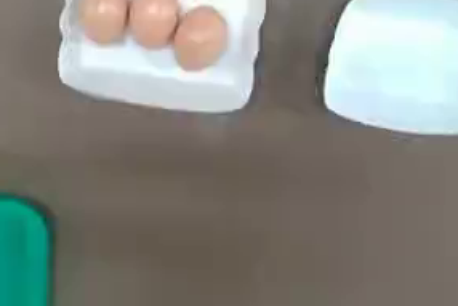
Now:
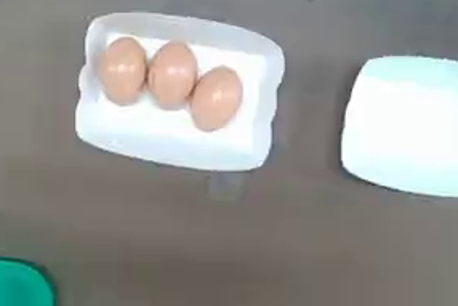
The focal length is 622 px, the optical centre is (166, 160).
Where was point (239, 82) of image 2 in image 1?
[221, 21]
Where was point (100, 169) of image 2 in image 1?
[86, 109]
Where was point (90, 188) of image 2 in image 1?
[78, 128]
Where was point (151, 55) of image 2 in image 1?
out of view
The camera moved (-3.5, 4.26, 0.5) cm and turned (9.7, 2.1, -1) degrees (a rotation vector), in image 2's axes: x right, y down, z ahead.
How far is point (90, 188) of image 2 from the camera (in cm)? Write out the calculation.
Match in image 1: (78, 128)
Lens distortion: small
Without the rotation = (78, 128) rotated by (-9.7, -2.1, 1) degrees = (54, 232)
Parallax in y = 232 - 188 = 44 px
Pixels from centre = 232 - 160 = 72 px
Depth = (focal length * move down - pixels from centre * move ahead) / parallax = (622 * 4.26 - 72 * 0.5) / 44 = (2649.72 - 36) / 44 = 2613.72 / 44 = 59.4 cm
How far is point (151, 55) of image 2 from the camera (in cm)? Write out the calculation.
Match in image 1: out of view, so can't triangulate
Depth: about 55.2 cm
